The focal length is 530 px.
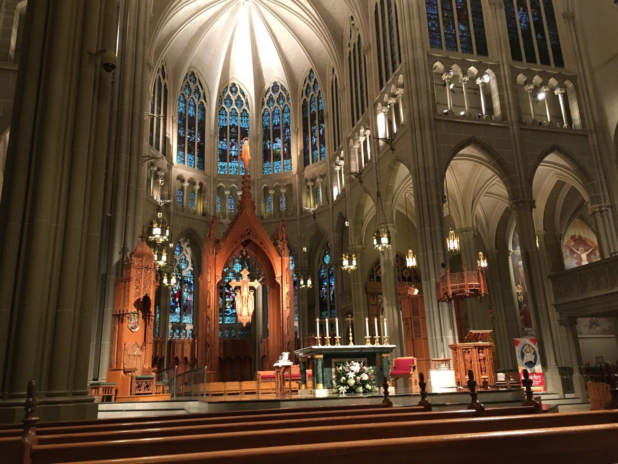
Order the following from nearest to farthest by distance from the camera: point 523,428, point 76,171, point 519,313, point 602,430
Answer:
point 602,430 → point 523,428 → point 76,171 → point 519,313

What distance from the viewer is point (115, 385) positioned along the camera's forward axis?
42.1 ft

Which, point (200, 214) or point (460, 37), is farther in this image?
point (200, 214)

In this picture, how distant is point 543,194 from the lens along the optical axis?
2319 cm

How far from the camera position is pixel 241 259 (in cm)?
2734

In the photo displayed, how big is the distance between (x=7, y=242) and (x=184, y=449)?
216 inches

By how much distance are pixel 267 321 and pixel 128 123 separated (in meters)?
13.1

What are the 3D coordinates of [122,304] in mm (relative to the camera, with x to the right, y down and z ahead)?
(-5127, 1980, 14617)

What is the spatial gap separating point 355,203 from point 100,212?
16193 mm

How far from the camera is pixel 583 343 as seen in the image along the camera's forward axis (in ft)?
81.0

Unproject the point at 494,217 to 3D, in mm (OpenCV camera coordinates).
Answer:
(8954, -676, 25609)

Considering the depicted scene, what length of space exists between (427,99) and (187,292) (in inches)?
614

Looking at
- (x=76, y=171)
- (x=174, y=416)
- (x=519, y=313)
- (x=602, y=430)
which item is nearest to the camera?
(x=602, y=430)

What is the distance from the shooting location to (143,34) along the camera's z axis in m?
18.9

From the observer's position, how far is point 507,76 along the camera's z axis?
1914cm

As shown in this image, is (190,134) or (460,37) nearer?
(460,37)

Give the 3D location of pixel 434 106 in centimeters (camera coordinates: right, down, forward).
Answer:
(433, -433, 1834)

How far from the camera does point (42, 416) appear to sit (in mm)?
6746

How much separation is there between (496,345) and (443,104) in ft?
36.2

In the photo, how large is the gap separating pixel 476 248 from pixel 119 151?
1468 centimetres

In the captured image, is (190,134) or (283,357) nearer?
(283,357)

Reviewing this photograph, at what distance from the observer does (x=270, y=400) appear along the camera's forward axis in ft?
33.0

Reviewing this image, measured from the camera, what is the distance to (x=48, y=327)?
7176mm
